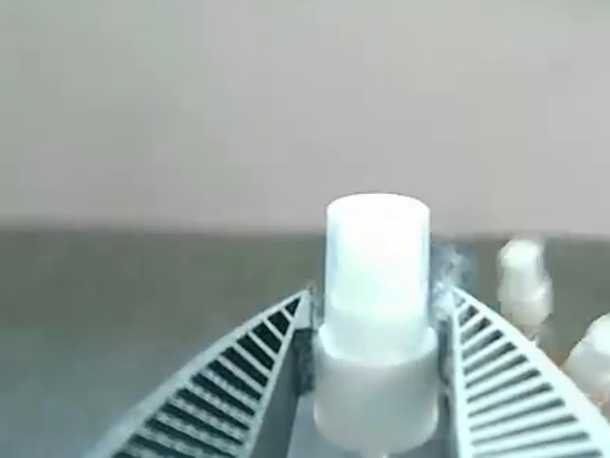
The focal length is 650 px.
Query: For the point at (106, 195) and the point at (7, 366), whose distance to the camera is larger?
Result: The point at (106, 195)
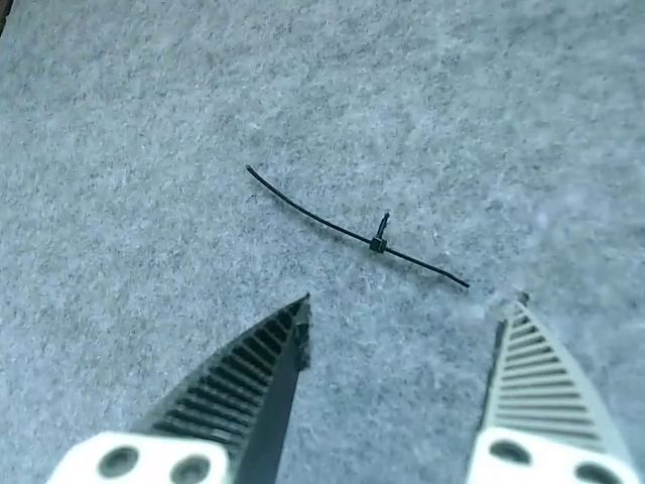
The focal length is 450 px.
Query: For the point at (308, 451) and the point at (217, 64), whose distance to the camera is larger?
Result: The point at (217, 64)
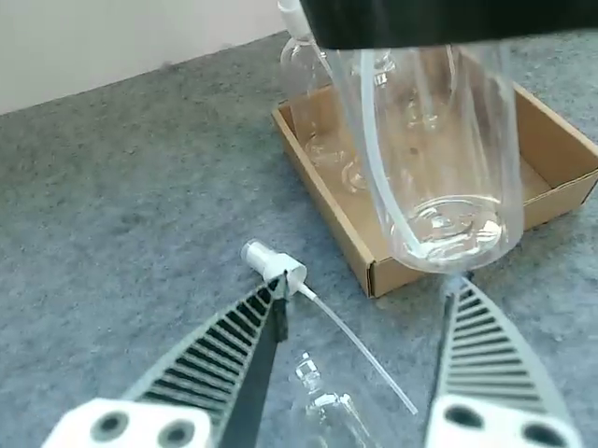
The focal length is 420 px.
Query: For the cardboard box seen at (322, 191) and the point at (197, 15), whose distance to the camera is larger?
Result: The point at (197, 15)
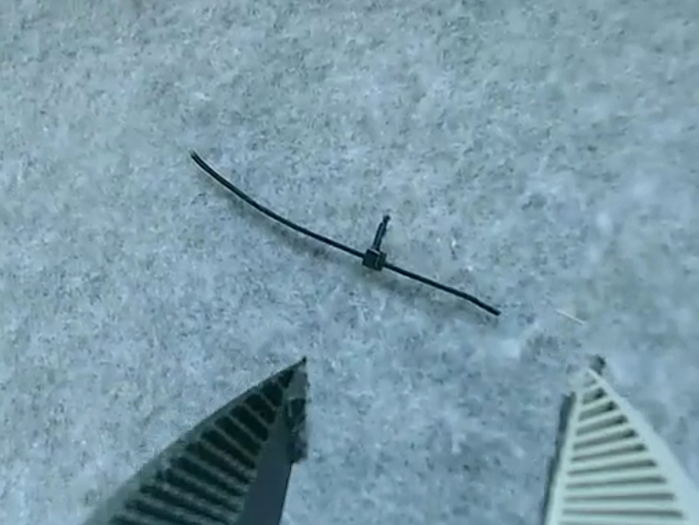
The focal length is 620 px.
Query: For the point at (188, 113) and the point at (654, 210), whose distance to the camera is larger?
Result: The point at (188, 113)
